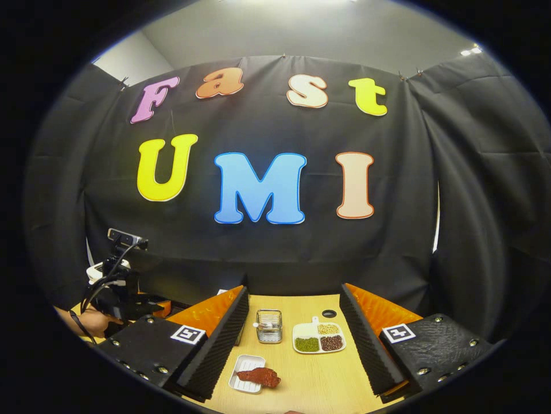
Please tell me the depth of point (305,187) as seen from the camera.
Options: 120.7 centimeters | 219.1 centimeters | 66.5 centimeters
66.5 centimeters
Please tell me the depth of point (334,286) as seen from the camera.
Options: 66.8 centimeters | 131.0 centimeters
66.8 centimeters
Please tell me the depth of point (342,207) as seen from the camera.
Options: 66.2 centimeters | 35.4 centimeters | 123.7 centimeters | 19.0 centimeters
66.2 centimeters
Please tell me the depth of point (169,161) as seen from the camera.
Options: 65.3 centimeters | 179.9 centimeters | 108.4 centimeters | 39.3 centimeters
65.3 centimeters
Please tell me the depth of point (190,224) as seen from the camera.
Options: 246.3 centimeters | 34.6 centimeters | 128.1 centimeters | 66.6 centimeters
66.6 centimeters
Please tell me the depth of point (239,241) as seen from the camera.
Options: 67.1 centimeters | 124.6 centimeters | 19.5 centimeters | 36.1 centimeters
67.1 centimeters
